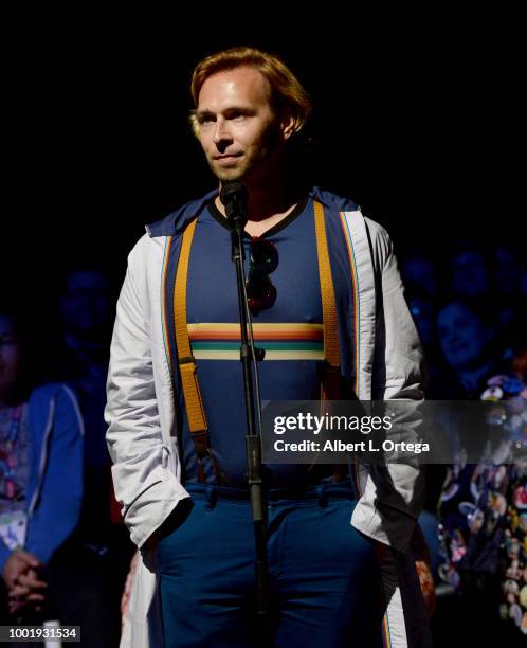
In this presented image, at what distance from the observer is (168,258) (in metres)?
4.54

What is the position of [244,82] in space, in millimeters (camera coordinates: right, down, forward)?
(-42, -542, 4574)

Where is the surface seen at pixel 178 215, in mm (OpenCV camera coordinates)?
(-196, -249, 4684)

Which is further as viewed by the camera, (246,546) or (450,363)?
(450,363)

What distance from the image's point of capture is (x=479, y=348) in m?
8.00

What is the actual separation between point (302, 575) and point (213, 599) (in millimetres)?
187

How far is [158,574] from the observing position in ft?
14.2

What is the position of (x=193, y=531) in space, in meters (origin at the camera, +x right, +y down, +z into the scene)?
(-0.14, 0.42, 4.19)

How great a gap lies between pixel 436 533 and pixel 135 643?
3345 millimetres

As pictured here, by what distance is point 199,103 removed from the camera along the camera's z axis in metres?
4.68

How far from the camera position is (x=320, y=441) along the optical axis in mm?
4344

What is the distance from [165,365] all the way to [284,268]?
335mm

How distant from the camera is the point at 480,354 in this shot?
7996mm

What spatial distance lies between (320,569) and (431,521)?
3.54 m

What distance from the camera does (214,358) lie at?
4.36 metres

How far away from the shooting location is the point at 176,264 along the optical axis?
14.8ft

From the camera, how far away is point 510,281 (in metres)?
8.35

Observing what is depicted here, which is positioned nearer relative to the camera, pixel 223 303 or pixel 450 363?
pixel 223 303

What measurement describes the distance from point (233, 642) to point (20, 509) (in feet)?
10.2

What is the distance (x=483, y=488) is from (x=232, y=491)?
125 inches

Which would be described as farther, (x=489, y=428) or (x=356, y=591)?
(x=489, y=428)
